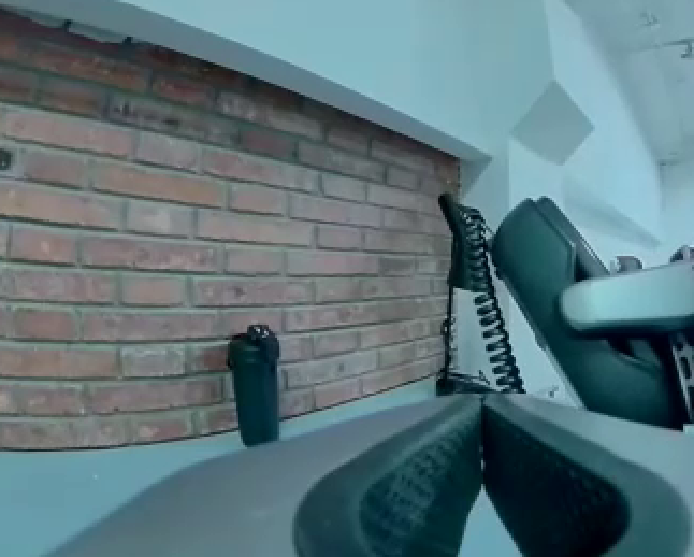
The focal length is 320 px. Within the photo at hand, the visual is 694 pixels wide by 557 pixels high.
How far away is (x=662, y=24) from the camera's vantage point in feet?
3.93

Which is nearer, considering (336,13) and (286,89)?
(336,13)

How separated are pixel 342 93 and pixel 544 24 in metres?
0.67

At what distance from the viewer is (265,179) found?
0.66 m

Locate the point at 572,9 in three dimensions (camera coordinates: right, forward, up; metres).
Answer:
(0.758, 0.752, 1.021)

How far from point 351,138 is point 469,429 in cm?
75.1

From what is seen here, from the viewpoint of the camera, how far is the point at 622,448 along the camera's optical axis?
0.06 metres

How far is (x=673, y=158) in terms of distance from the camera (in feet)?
10.21

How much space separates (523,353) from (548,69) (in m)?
0.83

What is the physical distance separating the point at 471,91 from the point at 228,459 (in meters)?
0.95

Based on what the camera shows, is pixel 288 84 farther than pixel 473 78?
No

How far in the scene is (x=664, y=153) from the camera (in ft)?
10.24

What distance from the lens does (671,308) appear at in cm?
9.7

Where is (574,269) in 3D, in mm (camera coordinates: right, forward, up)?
(121, 145, 2)

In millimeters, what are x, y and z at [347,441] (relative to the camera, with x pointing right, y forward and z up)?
(-2, 91, -45)

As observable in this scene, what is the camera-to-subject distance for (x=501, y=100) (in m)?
0.79

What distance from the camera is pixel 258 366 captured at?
0.57 m

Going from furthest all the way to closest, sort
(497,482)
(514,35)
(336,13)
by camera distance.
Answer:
(514,35), (336,13), (497,482)

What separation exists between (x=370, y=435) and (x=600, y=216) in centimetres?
240.2

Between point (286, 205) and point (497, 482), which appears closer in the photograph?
point (497, 482)

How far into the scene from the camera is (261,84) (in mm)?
623

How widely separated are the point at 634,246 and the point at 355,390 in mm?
3516

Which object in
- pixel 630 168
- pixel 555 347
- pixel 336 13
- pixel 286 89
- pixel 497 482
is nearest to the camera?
pixel 497 482
